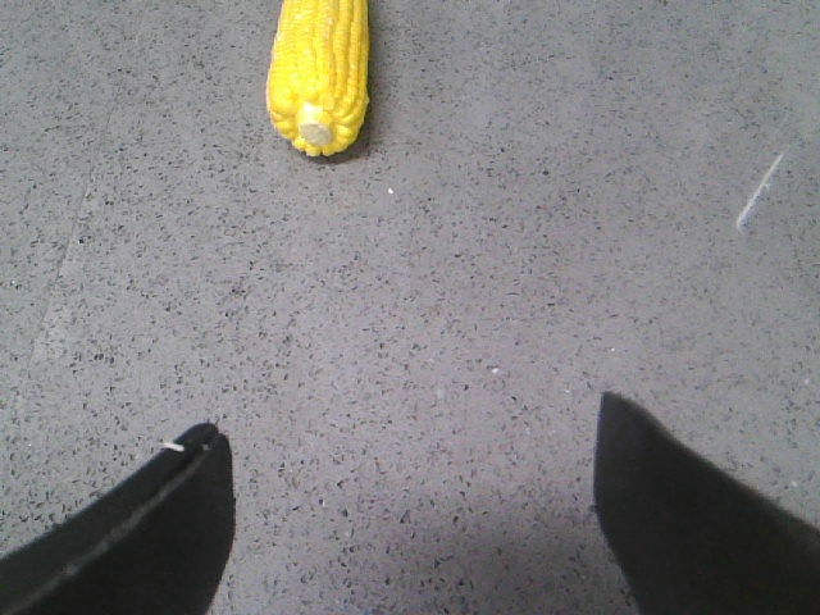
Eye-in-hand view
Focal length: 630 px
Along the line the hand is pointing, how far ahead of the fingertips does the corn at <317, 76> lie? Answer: approximately 8.8 inches
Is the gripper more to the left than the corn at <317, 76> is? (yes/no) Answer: no
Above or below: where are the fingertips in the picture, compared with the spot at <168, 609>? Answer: above
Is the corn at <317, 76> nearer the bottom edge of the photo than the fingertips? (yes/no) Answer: no
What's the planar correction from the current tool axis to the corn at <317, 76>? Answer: left: 1.9 inches; up: 2.4 inches
